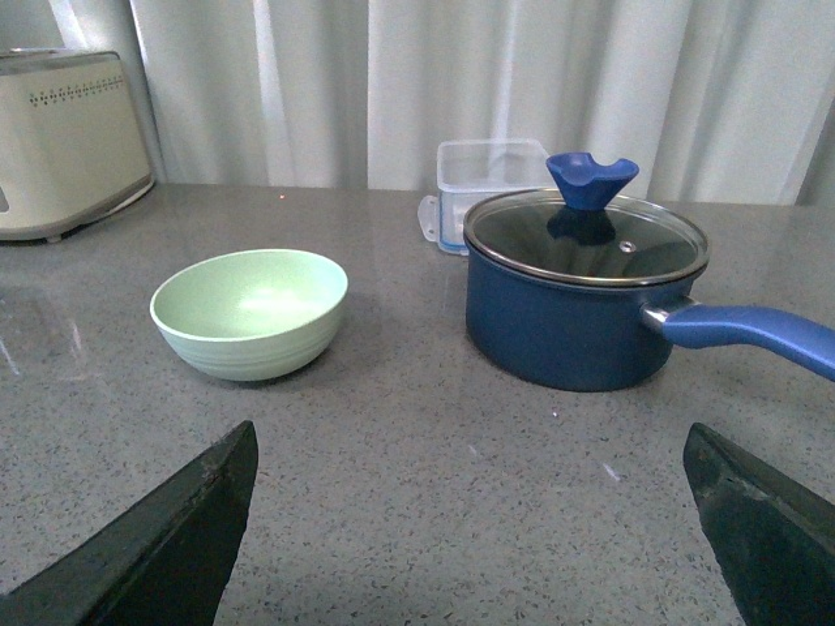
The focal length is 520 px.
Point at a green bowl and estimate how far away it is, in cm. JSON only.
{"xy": [249, 313], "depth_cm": 41.8}
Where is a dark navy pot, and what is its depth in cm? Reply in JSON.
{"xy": [583, 303], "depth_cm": 31.1}
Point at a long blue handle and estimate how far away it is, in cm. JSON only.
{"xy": [750, 334], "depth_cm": 26.0}
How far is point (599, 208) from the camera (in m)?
0.350
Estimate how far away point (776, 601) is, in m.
0.078
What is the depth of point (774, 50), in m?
0.614
